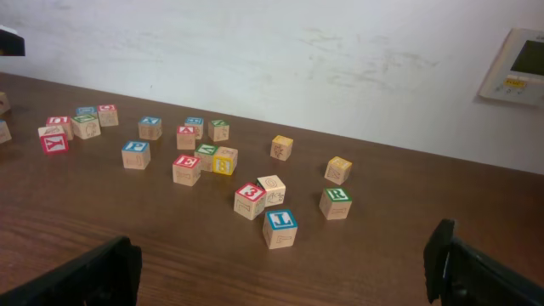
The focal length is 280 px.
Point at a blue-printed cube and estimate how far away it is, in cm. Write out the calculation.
Position in the image: (134, 152)
Edges: (136, 141), (136, 168)
Size in the image = 168 - 141 = 27 px
True size ≈ 4.1 cm
Distance from the camera = focal length · true size / size in the image = 280 · 4.1 / 27 = 42.5 cm
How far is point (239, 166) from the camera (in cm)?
46.0
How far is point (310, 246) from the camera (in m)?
0.328
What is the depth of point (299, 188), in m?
0.428
